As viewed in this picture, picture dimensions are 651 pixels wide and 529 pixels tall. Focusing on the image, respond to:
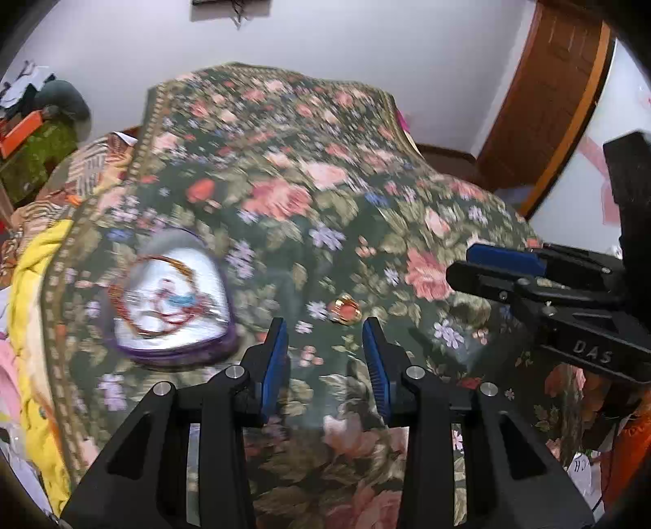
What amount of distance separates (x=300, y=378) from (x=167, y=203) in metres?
0.201

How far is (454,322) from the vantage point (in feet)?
0.628

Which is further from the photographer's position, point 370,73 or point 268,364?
point 370,73

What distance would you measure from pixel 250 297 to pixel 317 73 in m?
1.455

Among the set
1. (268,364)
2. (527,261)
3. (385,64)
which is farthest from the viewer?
(385,64)

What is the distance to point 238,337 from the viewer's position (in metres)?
0.158

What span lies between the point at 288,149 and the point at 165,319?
0.958 feet

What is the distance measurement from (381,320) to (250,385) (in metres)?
0.138

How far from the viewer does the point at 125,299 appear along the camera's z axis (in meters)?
0.127

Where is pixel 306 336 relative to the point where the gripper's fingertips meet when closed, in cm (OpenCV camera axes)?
(-1.4, 1.8, 4.1)

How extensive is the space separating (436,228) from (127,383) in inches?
12.03

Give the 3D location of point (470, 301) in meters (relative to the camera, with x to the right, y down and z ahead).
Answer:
(0.130, 0.036, 0.197)

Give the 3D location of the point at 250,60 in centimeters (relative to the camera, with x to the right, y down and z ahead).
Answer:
(-40.6, -107.0, 95.7)

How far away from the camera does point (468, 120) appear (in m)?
1.598

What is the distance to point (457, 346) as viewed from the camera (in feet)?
0.583

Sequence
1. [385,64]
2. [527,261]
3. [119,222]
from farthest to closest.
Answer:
[385,64] → [119,222] → [527,261]

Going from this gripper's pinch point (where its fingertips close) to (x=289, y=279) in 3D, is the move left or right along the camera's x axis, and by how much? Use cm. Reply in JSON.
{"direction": "left", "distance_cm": 2.9}

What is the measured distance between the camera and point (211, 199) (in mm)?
204

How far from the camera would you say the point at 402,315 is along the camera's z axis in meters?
0.197

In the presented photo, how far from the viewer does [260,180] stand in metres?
0.226

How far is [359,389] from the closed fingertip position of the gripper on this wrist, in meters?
0.059

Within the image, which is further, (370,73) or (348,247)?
(370,73)

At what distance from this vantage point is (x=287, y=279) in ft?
0.625

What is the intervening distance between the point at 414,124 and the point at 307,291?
185.6 cm

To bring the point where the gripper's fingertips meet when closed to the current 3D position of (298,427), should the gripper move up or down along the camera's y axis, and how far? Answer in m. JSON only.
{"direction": "down", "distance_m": 0.066}

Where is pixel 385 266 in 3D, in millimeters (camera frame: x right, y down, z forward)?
(52, 4, 218)

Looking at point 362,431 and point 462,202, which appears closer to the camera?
point 362,431
